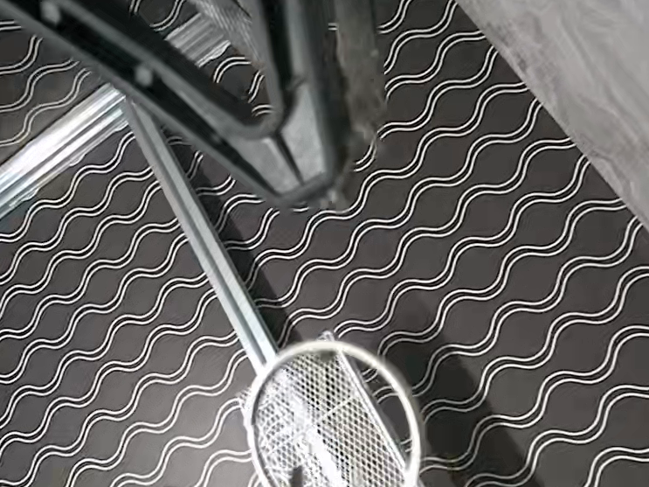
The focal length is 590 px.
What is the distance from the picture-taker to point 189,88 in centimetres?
9.4

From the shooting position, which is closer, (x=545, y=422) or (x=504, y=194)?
(x=545, y=422)

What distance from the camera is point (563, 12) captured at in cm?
51.2

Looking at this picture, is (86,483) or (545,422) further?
(86,483)

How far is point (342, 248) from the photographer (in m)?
0.701

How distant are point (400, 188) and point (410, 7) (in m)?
0.222

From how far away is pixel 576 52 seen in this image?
527 mm

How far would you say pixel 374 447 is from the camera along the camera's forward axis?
1.610 ft

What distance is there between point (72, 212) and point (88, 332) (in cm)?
16.7

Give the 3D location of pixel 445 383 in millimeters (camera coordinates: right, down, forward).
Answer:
(130, 143, 631)

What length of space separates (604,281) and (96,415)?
1.945ft

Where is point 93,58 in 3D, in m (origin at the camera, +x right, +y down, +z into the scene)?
(-0.036, -0.026, 0.092)

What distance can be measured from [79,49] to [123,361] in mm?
665

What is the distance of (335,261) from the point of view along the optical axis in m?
0.699

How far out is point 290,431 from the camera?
1.713 ft

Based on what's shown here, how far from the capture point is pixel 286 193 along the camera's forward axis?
0.100 m

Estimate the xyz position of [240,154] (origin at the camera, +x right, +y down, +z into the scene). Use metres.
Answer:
(-0.014, -0.013, 0.098)

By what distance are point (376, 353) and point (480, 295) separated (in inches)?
5.07

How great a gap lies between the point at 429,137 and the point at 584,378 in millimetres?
305

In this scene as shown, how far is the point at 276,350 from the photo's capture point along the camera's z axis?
25.27 inches
